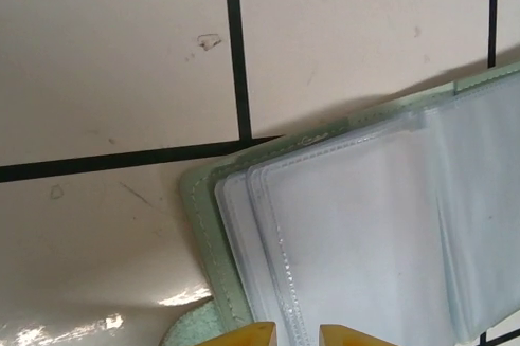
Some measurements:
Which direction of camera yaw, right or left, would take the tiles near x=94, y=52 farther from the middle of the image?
right
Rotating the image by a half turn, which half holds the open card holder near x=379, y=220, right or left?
left
